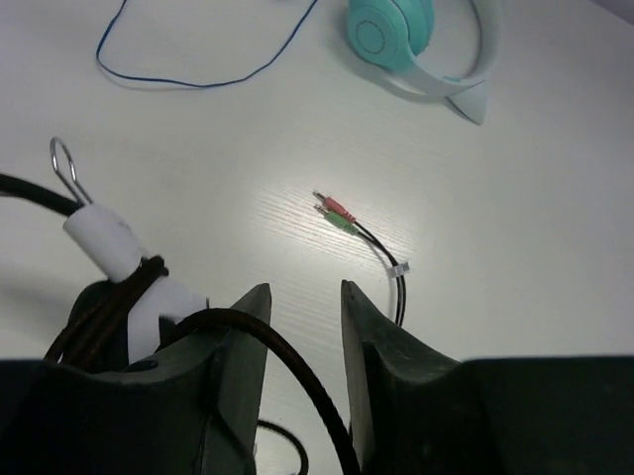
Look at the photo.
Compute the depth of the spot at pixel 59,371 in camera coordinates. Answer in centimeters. The camera is separated from the spot at pixel 59,371 by 3.5 cm.
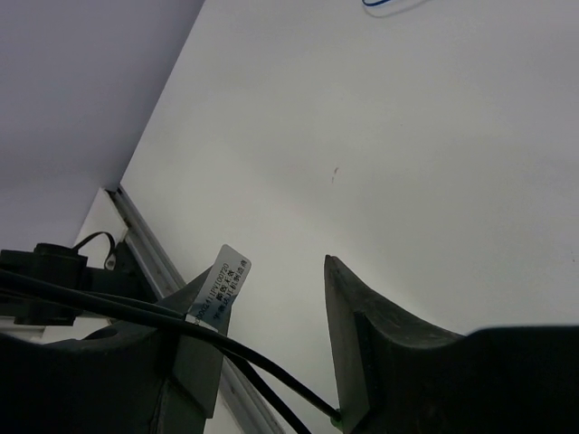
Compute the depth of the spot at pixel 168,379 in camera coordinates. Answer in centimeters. The camera is separated from the spot at pixel 168,379 by 7.1 cm.
